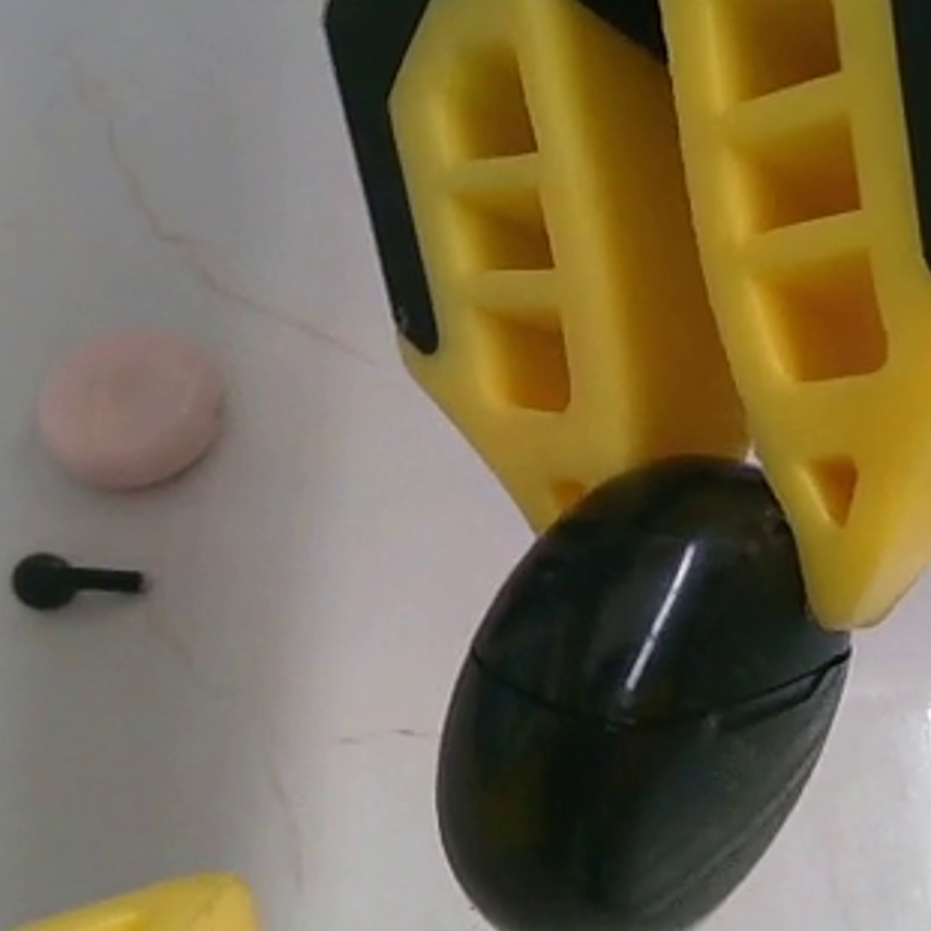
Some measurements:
**Question:** With respect to the flat pale-pink disc at pixel x=130, y=409, where is the case at pixel x=638, y=716 in depth from the camera: closer or farther?
**Answer:** Closer

**Question:** Compared with 2 centimetres, is the flat pale-pink disc at pixel x=130, y=409 narrower?
**Answer:** No

**Question:** Tell me whether the flat pale-pink disc at pixel x=130, y=409 needs to go down or up in the image to reach the case at pixel x=638, y=716.
**Answer:** Down

**Question:** Identify the direction, left or right, in which the flat pale-pink disc at pixel x=130, y=409 must move to be horizontally centred in the picture.
**Answer:** Right

